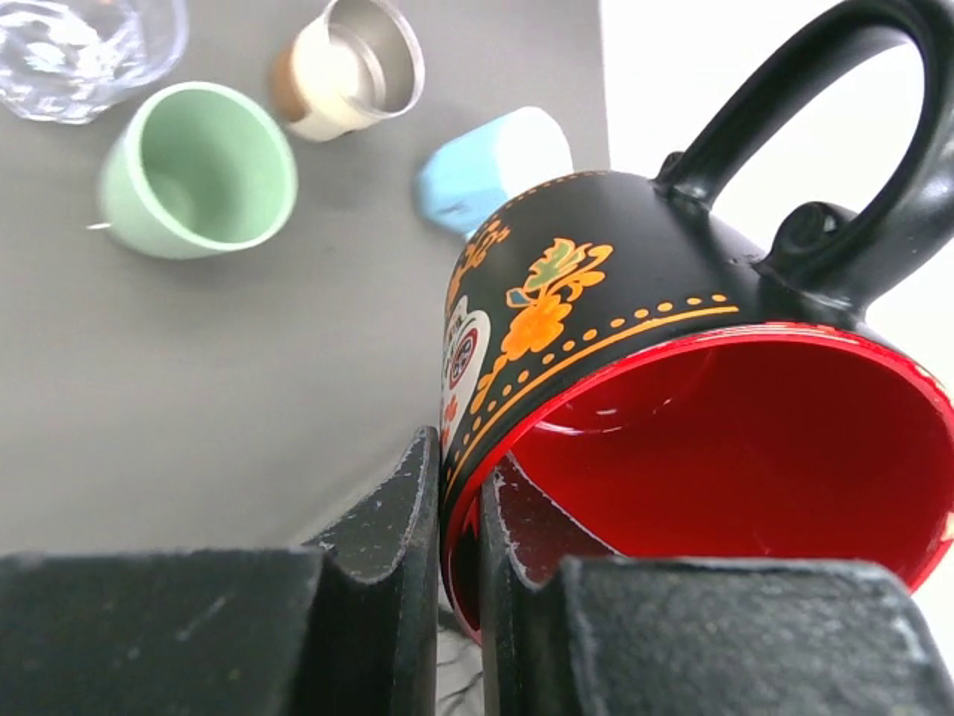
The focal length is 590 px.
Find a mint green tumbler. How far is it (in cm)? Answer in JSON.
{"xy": [200, 178], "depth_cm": 34.9}
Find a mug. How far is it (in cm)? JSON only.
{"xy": [693, 388], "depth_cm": 18.9}
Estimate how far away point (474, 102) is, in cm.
55.8
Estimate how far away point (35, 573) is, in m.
0.03
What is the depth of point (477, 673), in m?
0.52
